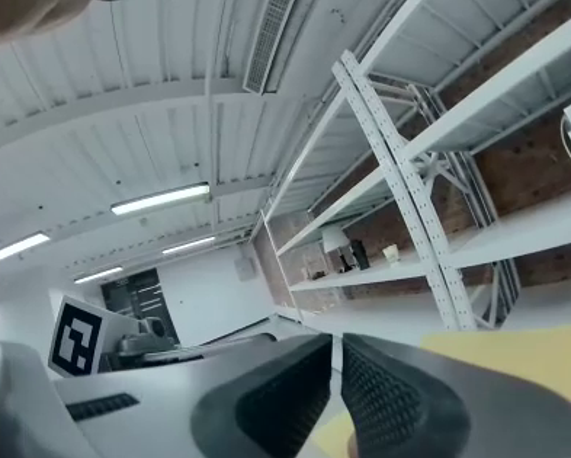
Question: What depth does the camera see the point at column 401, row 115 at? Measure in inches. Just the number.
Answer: 49

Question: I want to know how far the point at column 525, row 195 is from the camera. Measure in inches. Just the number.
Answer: 28

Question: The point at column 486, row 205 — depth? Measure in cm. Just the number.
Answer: 87

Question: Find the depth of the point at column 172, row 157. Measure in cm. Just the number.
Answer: 268

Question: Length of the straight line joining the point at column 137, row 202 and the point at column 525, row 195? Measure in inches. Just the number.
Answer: 140

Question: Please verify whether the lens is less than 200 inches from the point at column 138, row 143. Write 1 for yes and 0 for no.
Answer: 1

